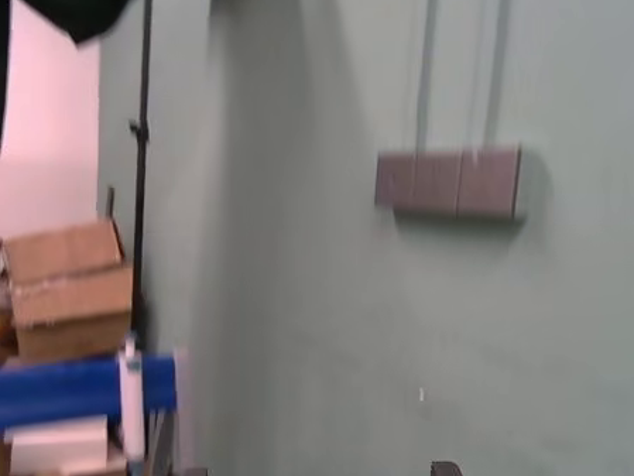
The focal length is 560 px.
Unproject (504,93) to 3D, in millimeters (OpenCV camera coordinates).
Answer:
(249, -191, 772)

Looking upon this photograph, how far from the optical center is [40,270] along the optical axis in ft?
5.695

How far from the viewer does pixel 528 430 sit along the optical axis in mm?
713

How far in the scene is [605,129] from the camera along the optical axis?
658 mm

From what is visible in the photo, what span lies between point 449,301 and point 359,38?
0.505 meters

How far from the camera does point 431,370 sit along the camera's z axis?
85.5 cm

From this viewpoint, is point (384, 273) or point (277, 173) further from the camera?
point (277, 173)

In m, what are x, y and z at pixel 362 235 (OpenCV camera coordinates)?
(0.080, -0.004, 1.006)

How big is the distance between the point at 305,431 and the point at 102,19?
961 millimetres

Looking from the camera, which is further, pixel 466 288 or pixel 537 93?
pixel 466 288

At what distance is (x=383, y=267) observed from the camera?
0.957 m

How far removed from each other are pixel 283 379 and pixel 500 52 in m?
0.776

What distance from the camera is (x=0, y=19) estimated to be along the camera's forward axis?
1167 mm

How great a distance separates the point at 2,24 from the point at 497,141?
1.039 meters

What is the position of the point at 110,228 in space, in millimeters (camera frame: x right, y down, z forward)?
(-700, -34, 1862)

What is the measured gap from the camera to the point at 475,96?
81.2 cm

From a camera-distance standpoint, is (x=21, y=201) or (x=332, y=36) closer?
(x=332, y=36)

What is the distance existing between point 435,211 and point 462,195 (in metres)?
0.052

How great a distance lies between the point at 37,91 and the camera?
2.495 meters

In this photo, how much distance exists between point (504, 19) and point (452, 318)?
0.416 metres

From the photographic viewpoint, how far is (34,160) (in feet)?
8.216

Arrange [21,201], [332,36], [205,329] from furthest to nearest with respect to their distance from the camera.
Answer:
[21,201] > [205,329] > [332,36]

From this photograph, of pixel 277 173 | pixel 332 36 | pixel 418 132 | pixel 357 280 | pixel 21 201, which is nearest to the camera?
pixel 418 132
